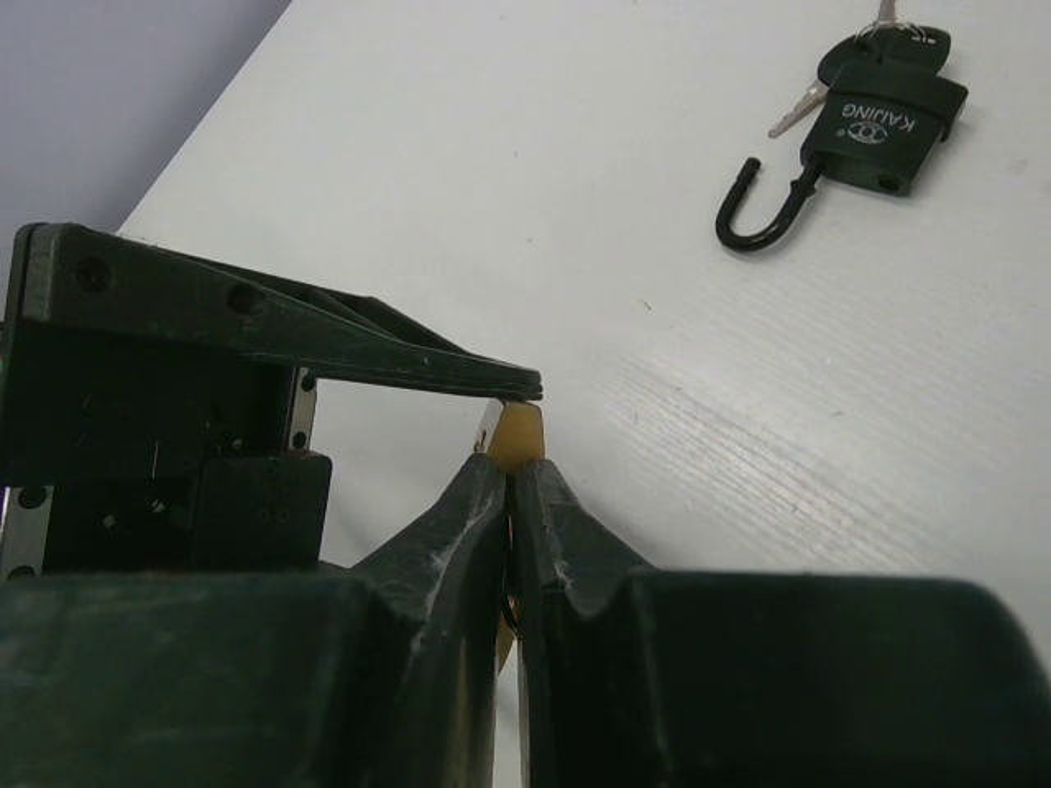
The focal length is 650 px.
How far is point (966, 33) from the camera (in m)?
0.31
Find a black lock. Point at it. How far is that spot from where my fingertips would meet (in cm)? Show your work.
Where the fingertips would meet: pixel (510, 470), depth: about 14.9 cm
Black lock: pixel (889, 114), depth: about 28.9 cm
Ahead = object depth - fingertip depth = 28.9 - 14.9 = 14.0 cm
Right of the fingertips: about 16.9 cm
Down from the fingertips: about -14.3 cm
Straight-line distance = sqrt(ahead^2 + right^2 + down^2) = sqrt(14.0^2 + 16.9^2 + (-14.3)^2) = 26.2 cm
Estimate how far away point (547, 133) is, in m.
0.41
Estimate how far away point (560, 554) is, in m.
0.09
